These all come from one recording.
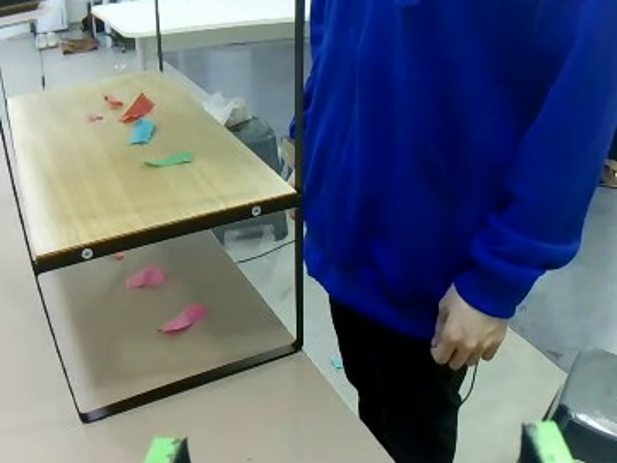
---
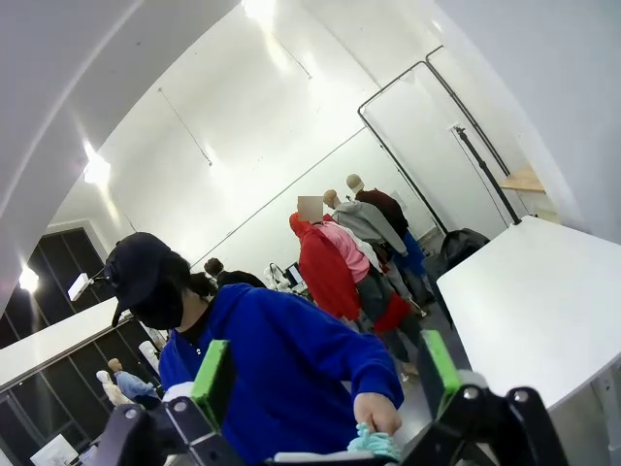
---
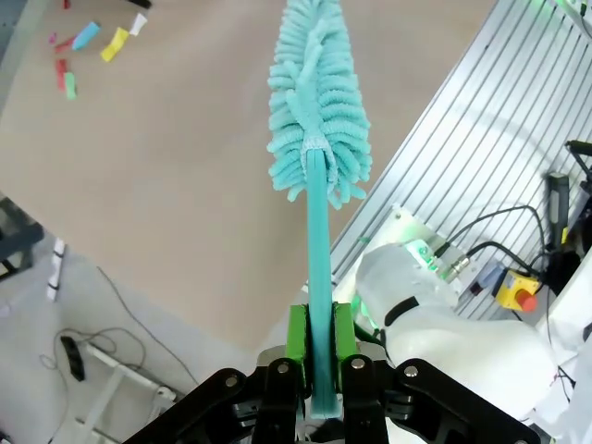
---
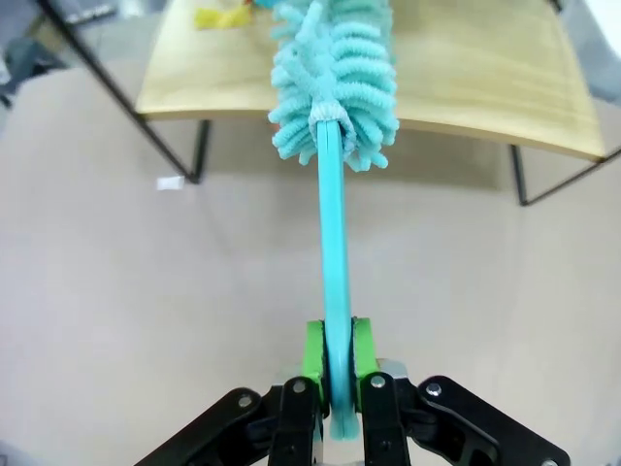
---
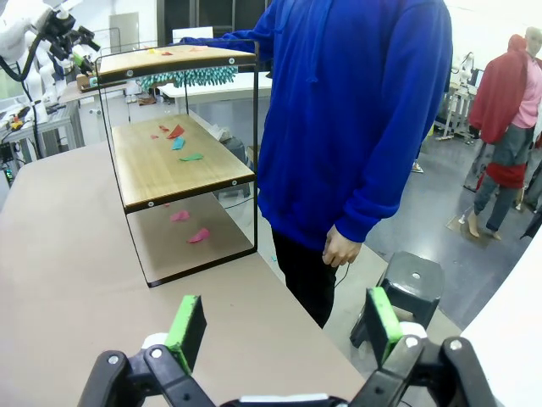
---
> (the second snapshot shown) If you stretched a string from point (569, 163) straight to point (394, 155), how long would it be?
~229.8 cm
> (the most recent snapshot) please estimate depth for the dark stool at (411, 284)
I'd say 108.0 cm.
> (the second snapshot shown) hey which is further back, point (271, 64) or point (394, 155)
Point (271, 64) is the farther one.
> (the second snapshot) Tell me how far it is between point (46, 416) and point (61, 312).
They're about 206.8 cm apart.
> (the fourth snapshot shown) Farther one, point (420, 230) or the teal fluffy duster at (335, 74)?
Point (420, 230) is further away.
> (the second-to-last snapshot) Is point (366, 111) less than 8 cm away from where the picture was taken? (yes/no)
no
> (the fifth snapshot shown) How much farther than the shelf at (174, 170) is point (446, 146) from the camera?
Depth difference is 300.2 cm.
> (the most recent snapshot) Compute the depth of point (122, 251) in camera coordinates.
I'd estimate 54.6 cm.
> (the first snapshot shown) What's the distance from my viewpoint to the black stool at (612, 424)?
About 102.1 cm from the camera.
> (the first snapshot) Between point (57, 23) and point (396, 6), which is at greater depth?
Point (57, 23) is further.
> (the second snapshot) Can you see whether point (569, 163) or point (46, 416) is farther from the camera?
Point (46, 416) lies farther out.
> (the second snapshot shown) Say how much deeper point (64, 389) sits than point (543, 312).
Point (64, 389) is 421.6 cm farther back.
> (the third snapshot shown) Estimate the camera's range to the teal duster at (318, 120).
18.9 cm from the camera.
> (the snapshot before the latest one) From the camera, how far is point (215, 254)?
Point (215, 254) sits about 37.5 cm away.
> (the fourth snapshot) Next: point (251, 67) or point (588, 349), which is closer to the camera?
Closer: point (251, 67)
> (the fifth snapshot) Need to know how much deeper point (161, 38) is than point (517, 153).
439.7 cm, approximately.
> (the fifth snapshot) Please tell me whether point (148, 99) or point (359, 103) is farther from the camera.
The farther one is point (148, 99).
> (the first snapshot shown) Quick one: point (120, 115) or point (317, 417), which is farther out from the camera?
Point (120, 115) is more distant.
